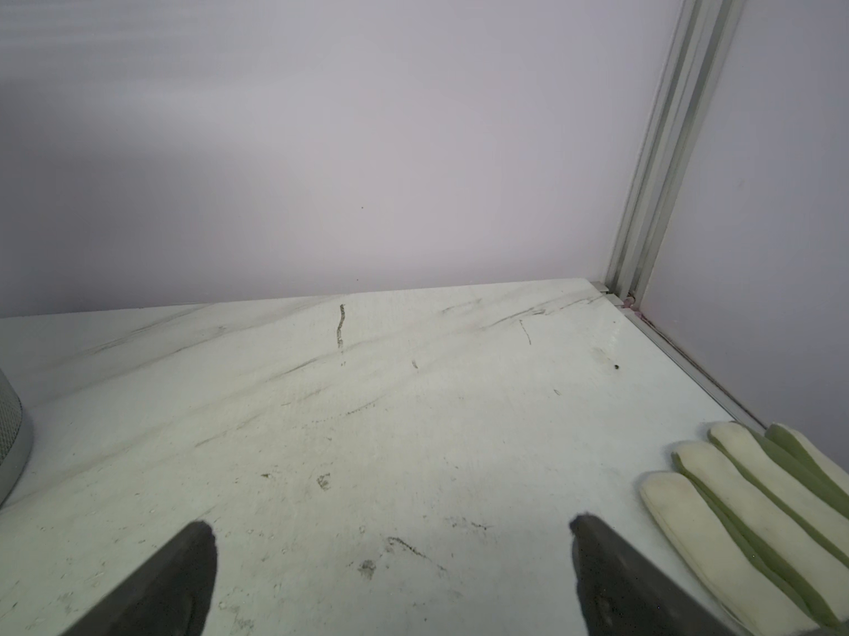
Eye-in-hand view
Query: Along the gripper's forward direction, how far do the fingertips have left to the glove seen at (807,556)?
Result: around 4.8 centimeters
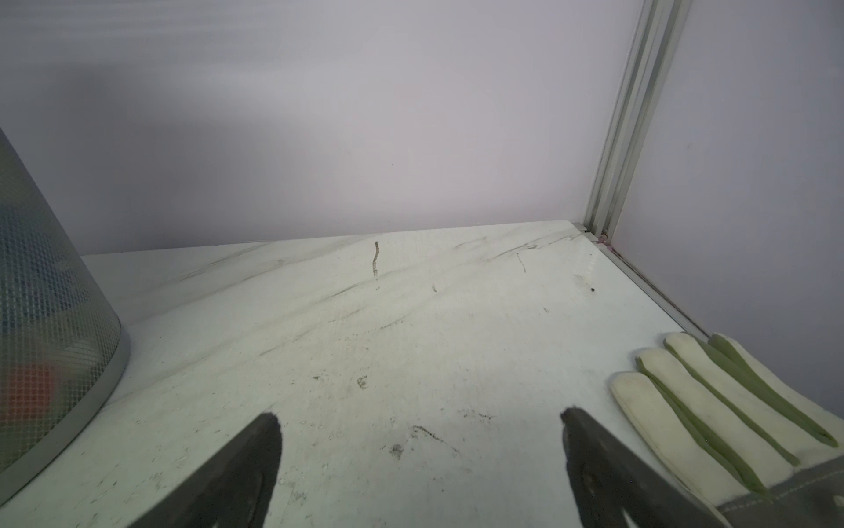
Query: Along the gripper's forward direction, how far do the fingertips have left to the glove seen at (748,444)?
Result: around 4.6 centimeters
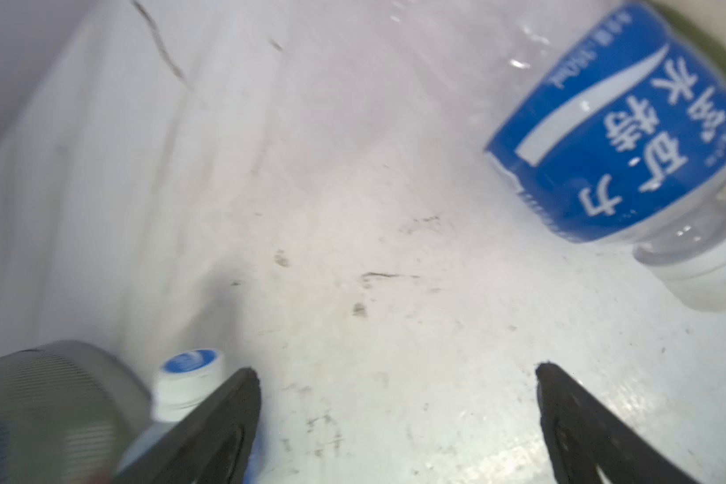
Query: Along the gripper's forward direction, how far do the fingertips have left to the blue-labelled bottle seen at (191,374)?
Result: around 3.9 centimeters
